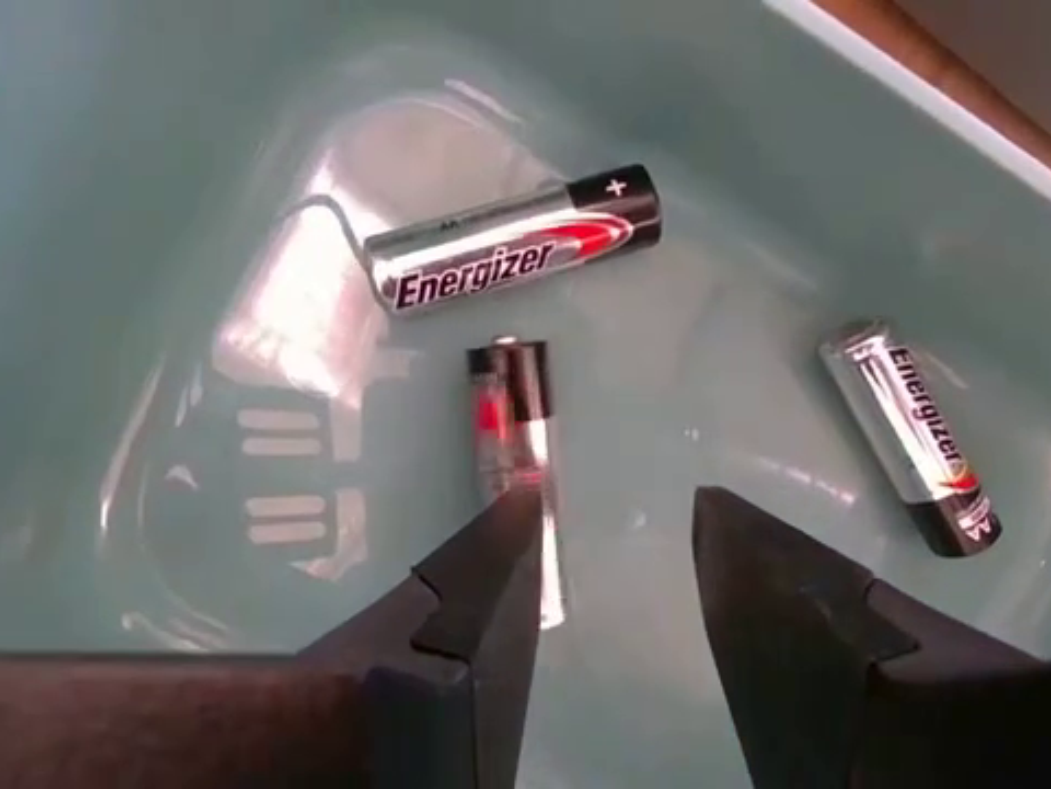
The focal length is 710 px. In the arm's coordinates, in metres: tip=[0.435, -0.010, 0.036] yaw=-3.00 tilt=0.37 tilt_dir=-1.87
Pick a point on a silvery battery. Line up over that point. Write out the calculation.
Silvery battery: at (513, 417)
Going straight down, the gripper lands at: (582, 501)
Error right in the image: about -0.015 m
Error up in the image: about 0.016 m
Image right, in the arm's axes = (cos(yaw), sin(yaw)) = (cos(-3.00), sin(-3.00)) = (-0.990, -0.141)
Image up, in the arm's axes = (-sin(yaw), cos(yaw)) = (0.141, -0.990)
Move = error right * image right + error up * image up = -0.015 * (-0.990, -0.141) + 0.016 * (0.141, -0.990) = (0.017, -0.014) m
Target = tip + move = (0.435, -0.010) + (0.017, -0.014) = (0.452, -0.024) m
Distance to move = sqrt(0.017^2 + (-0.014)^2) = 0.022 m
Lined up already (within 0.02 m)? 0.022 >= 0.02, so no
